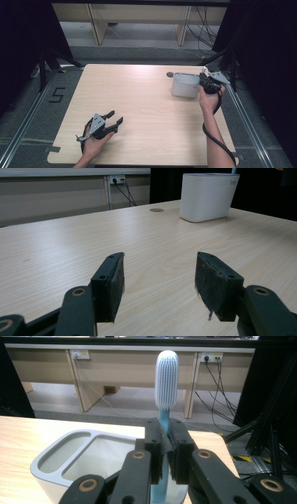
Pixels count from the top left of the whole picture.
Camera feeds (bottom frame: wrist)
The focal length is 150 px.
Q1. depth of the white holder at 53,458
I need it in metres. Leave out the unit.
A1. 0.16

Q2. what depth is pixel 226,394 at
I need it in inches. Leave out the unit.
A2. 74

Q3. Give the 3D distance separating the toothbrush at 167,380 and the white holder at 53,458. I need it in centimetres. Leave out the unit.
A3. 15

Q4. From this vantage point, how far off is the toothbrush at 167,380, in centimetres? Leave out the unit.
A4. 8

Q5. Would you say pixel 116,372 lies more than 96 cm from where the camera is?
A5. Yes

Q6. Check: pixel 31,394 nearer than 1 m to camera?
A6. No

